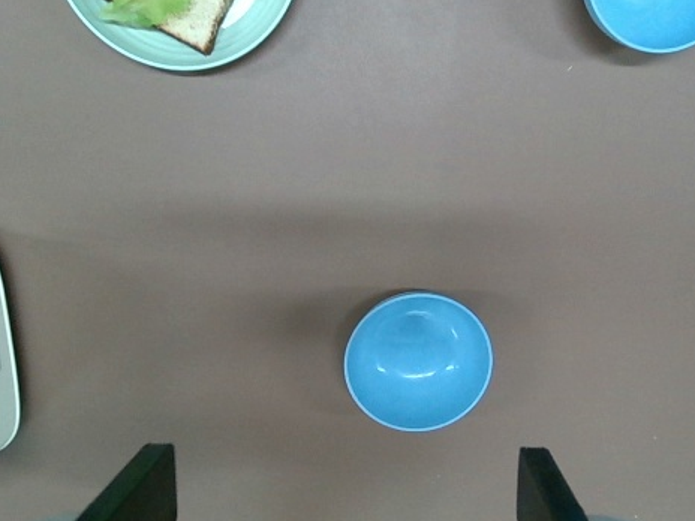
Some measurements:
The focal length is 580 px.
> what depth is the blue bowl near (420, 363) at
Approx. 22.3 inches.
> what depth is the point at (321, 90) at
Approx. 19.9 inches.
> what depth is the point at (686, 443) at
Approx. 23.8 inches.
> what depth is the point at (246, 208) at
Approx. 21.1 inches.
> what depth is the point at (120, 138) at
Approx. 20.4 inches.
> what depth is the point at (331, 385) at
Approx. 23.0 inches.
